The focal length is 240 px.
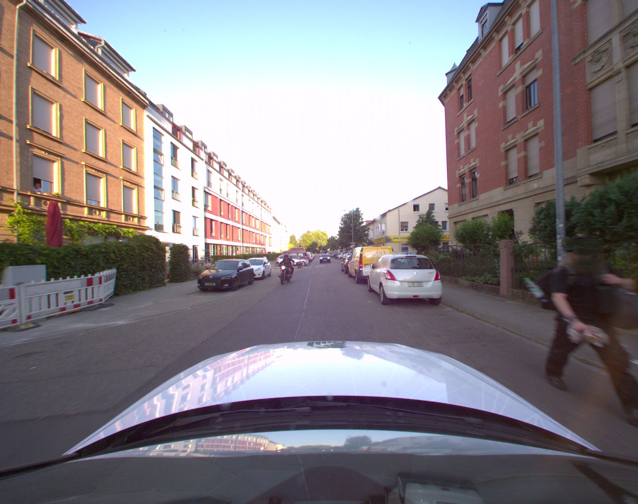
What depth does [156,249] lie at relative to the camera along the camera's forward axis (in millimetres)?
12157

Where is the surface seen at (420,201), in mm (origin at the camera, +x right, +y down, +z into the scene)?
(15828, -7923, 39176)

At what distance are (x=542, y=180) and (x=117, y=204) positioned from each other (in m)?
27.7

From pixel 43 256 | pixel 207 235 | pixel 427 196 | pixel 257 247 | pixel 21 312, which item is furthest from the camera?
pixel 257 247

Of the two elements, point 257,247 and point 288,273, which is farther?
point 257,247

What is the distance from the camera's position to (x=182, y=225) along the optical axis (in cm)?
2652

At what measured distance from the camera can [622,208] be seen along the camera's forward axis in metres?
4.28

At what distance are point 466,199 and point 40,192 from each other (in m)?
27.6

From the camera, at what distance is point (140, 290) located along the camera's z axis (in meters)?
11.1

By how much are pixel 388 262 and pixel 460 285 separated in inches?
168

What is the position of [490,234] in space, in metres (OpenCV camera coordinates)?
(5.72, -0.55, 8.18)

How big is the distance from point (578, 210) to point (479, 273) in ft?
12.4

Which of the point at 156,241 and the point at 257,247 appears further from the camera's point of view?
the point at 257,247

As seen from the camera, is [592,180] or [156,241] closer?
[592,180]

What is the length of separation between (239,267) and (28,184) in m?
12.3

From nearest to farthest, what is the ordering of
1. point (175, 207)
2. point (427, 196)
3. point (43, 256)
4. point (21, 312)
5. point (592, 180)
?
point (21, 312)
point (43, 256)
point (592, 180)
point (175, 207)
point (427, 196)

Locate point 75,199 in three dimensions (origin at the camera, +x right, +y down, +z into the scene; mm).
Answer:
(-15774, -3221, 15204)

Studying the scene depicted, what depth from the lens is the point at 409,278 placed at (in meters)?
6.63

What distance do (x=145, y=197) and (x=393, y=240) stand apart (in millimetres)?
32795

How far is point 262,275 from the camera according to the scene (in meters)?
16.0

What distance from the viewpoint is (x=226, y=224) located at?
39.5 metres

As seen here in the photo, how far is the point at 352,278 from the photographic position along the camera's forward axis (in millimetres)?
14344

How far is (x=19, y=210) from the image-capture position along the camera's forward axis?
1195 centimetres
